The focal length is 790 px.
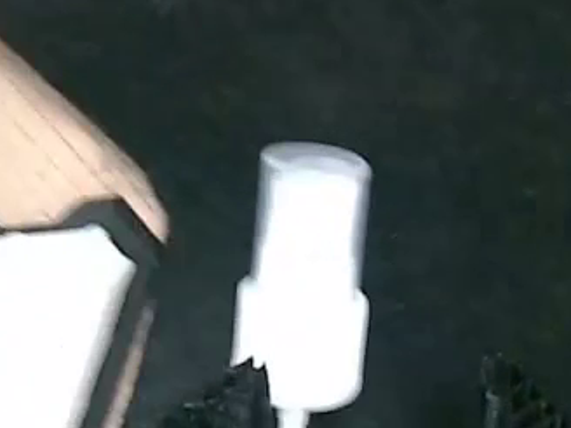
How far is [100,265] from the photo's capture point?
0.479ft

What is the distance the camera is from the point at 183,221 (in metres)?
0.146

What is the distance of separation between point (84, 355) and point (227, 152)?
48 mm

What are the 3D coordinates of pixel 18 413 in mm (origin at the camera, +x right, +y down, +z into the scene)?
(-51, 38, 153)

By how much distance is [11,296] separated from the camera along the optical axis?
148 mm

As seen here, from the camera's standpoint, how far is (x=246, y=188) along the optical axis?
0.143m

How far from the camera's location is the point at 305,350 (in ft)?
0.450

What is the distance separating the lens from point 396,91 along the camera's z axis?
5.31 inches

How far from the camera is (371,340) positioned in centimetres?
14.8

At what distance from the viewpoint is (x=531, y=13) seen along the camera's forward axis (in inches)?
5.08

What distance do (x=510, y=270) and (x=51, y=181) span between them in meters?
0.085

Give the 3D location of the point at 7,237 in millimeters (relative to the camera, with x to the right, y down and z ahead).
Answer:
(-50, 4, 147)

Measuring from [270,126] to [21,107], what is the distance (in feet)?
0.143

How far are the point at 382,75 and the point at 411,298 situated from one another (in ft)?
0.134

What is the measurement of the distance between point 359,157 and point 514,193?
2.8cm

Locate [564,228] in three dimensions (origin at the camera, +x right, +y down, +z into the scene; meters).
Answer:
(0.049, 0.003, 0.138)

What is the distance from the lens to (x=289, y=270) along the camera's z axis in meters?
0.137
